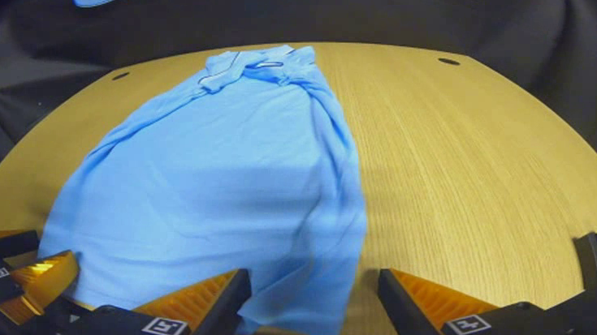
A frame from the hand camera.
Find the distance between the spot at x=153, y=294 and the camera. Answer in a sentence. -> The picture puts the spot at x=153, y=294 at a depth of 146 millimeters.
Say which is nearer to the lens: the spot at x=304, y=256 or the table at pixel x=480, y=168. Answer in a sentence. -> The spot at x=304, y=256 and the table at pixel x=480, y=168 differ in depth, and the closer of them is the spot at x=304, y=256.
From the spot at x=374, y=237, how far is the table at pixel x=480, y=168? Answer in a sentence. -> The 3D distance between the spot at x=374, y=237 and the table at pixel x=480, y=168 comes to 172 millimeters.
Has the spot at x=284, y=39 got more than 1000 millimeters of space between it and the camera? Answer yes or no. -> no
